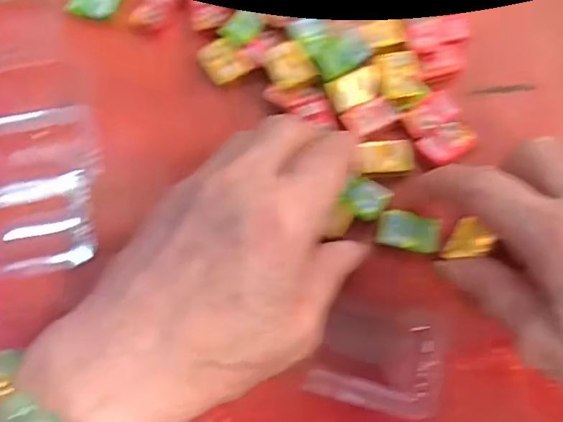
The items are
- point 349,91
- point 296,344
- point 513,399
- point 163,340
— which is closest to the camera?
point 163,340

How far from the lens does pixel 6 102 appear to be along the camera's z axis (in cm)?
30.3

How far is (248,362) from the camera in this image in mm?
187

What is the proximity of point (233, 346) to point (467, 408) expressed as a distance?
12.3cm

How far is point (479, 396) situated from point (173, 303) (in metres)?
0.148

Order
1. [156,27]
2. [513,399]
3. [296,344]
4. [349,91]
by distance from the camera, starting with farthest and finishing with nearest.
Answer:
[156,27], [349,91], [513,399], [296,344]

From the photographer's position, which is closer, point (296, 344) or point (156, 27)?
point (296, 344)

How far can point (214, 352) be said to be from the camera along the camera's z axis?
0.179m

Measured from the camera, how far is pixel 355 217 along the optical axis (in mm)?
266

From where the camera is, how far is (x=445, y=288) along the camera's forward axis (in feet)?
0.847

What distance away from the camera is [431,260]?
0.262 metres

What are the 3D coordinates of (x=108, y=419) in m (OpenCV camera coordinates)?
(-0.053, 0.063, 0.169)

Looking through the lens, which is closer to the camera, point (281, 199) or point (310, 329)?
point (281, 199)

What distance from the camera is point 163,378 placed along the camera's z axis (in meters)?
0.176

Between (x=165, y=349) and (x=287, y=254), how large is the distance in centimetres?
5.1

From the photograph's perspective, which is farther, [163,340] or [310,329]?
[310,329]

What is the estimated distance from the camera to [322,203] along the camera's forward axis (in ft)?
0.678

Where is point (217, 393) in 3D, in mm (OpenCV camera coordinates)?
(-21, 61, 185)

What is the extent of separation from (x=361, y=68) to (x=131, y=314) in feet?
0.561

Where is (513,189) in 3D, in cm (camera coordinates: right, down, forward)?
(8.8, -0.8, 21.1)

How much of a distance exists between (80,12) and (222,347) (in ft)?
0.731

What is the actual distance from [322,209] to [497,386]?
4.76 inches

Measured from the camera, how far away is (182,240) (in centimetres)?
19.0
